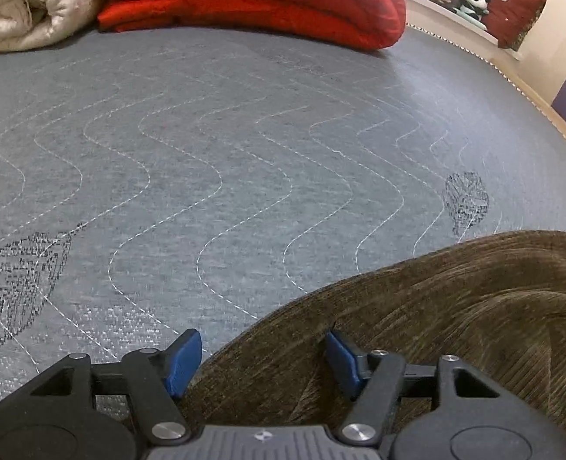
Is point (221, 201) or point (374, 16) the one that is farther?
point (374, 16)

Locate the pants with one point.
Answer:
[471, 316]

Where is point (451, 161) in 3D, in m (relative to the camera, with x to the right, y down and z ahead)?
(0.206, -0.087, 0.353)

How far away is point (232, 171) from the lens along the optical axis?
0.245 meters

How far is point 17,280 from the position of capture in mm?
148

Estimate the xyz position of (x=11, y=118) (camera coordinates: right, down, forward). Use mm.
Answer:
(-291, -131, 243)

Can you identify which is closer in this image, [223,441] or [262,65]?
[223,441]

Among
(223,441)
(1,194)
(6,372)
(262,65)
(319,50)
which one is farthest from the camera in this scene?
(319,50)

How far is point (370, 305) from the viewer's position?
5.98 inches

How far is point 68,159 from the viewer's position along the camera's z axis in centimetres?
22.0

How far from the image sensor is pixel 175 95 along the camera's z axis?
30.7cm

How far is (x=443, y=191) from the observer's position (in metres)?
0.302

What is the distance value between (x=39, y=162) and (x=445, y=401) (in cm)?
30.3

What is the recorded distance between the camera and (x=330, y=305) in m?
0.146

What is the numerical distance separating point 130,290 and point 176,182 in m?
0.092

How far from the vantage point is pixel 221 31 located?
1.575 ft

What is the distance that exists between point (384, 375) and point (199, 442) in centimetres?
5.4

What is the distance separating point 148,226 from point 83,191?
64 mm
